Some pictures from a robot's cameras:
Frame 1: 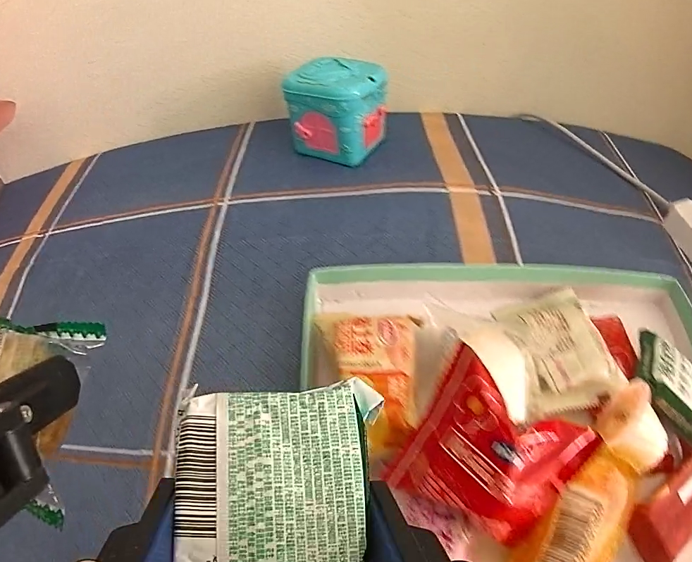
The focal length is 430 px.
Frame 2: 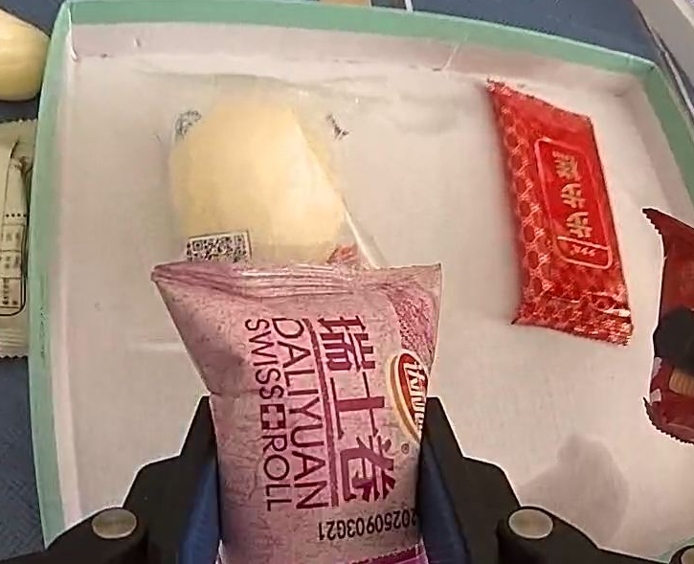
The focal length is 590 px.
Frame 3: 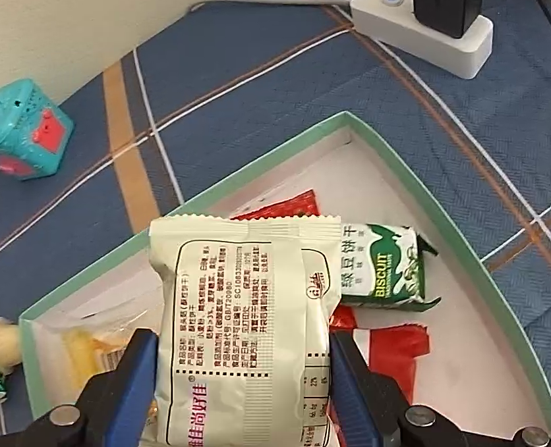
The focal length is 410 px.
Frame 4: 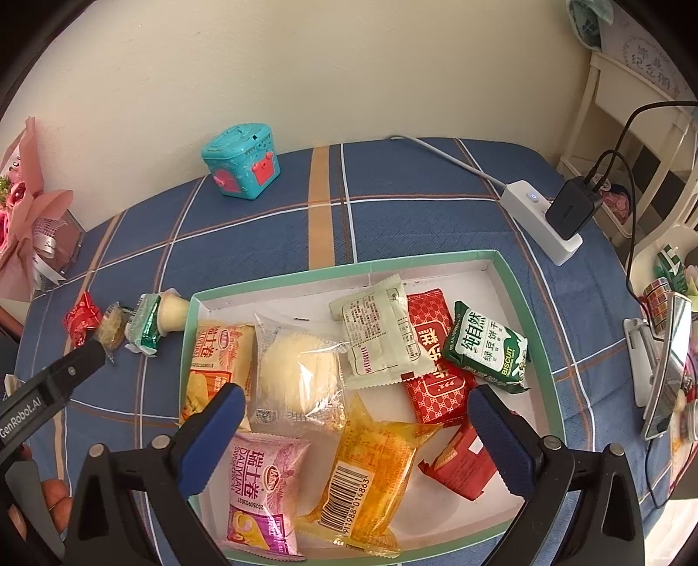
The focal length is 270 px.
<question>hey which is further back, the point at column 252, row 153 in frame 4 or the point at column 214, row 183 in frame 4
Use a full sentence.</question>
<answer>The more distant is the point at column 214, row 183 in frame 4.</answer>
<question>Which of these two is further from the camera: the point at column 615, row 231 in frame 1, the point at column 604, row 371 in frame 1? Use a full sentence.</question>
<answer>The point at column 615, row 231 in frame 1 is the farther one.</answer>
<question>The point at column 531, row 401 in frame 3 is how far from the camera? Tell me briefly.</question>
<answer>Looks like 16.5cm.</answer>
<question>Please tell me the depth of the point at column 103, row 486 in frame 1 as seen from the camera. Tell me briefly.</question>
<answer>Roughly 21.0cm.</answer>
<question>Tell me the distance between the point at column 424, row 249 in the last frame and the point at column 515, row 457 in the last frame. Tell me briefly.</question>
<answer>Roughly 22.2cm in a straight line.</answer>
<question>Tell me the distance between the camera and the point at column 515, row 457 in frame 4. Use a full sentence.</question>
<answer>The camera is 6.3cm from the point at column 515, row 457 in frame 4.</answer>
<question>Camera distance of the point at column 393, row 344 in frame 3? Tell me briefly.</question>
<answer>Approximately 18.2cm.</answer>
